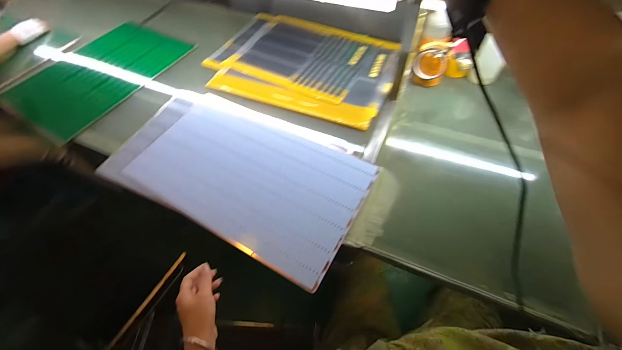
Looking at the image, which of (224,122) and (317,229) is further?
(224,122)

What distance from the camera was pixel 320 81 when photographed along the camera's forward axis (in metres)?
0.877

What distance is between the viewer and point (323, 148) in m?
0.729

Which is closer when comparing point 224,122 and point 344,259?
point 344,259

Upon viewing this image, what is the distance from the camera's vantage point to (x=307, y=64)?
3.066 ft

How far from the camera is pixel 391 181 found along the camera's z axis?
0.687 meters

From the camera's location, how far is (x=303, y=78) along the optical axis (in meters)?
0.895

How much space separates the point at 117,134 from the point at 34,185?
0.716 m

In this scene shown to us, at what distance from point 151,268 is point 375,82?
147.5cm

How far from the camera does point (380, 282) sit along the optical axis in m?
0.686

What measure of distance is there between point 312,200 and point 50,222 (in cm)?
133.7

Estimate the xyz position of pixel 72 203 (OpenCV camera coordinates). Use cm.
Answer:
(-114.0, 13.8, 130.0)

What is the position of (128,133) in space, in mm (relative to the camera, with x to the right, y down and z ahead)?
(-569, -130, 846)

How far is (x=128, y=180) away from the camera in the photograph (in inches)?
26.95

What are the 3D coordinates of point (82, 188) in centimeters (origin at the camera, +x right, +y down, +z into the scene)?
(-111.3, 6.7, 132.2)

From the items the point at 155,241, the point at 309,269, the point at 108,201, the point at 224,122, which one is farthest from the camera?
the point at 155,241

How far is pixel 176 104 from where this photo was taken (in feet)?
2.932

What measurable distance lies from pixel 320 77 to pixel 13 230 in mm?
1411

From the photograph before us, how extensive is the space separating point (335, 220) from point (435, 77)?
56.1cm

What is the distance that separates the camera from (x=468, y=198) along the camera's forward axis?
2.486ft

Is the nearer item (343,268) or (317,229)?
(317,229)

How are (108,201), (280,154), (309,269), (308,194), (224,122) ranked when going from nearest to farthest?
(309,269) → (308,194) → (280,154) → (224,122) → (108,201)

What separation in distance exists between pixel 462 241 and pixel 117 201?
1548mm
